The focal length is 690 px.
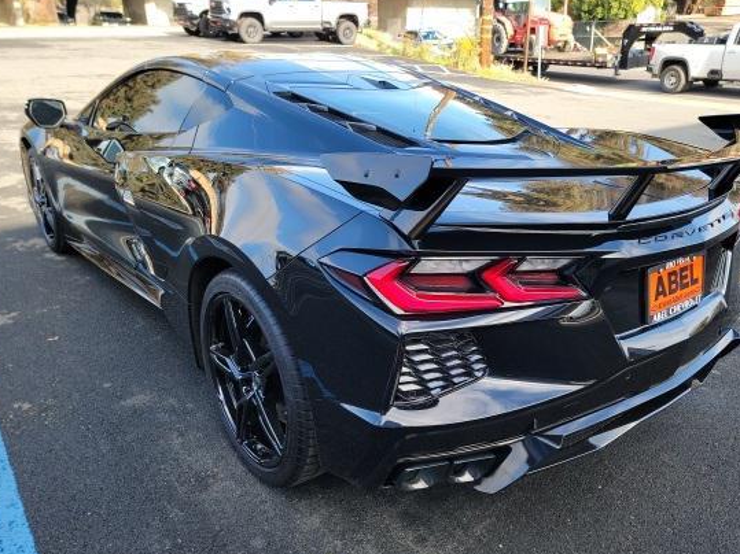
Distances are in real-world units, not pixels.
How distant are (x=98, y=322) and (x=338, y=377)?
7.88 feet

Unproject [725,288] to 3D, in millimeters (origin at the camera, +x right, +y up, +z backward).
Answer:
(1368, -45, -2602)

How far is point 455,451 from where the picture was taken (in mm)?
2002

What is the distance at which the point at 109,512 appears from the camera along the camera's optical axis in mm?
2504

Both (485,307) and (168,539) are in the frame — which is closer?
(485,307)

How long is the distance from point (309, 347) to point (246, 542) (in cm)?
75

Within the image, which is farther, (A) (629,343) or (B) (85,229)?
(B) (85,229)

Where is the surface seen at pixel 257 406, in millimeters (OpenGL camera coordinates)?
(-430, -497, -2649)

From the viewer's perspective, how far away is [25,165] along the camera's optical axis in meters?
5.45

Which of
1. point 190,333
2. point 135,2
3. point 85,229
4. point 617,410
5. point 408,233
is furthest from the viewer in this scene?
point 135,2

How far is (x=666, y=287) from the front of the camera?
2.25 metres

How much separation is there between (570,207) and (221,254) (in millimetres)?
1278

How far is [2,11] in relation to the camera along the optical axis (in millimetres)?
33786

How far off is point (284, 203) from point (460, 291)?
76 cm

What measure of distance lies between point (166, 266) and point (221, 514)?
47.0 inches

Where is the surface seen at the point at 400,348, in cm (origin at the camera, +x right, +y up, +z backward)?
(8, -20, -191)

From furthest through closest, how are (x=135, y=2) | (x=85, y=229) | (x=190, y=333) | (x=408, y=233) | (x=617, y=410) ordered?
1. (x=135, y=2)
2. (x=85, y=229)
3. (x=190, y=333)
4. (x=617, y=410)
5. (x=408, y=233)

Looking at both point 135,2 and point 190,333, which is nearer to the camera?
point 190,333

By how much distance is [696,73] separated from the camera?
17.4m

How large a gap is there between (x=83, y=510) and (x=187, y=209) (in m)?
1.22

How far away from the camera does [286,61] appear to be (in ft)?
11.8

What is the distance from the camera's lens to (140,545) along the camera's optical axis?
2.35m

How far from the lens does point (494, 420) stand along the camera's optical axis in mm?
1974
